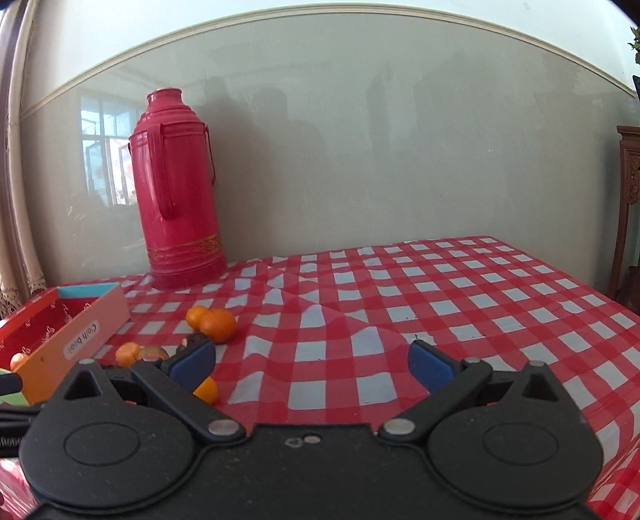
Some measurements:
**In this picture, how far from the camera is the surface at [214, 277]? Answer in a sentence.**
From the viewpoint of this photo, the surface at [214, 277] is 51.9 cm away.

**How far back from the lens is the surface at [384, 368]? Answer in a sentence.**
The surface at [384, 368] is at a depth of 24.9 cm.

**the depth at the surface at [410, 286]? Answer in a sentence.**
The surface at [410, 286] lies at roughly 40.7 cm from the camera.

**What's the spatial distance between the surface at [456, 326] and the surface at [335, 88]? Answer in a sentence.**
The actual distance between the surface at [456, 326] and the surface at [335, 88] is close to 50.4 cm.

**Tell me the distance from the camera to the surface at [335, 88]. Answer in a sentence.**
In this image, the depth of the surface at [335, 88] is roughly 52.7 cm.

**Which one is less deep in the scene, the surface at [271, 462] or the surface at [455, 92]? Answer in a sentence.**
Between the surface at [271, 462] and the surface at [455, 92], the one more in the foreground is the surface at [271, 462].

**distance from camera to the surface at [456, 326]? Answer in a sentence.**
The estimated depth of the surface at [456, 326] from the camera is 29.5 cm.

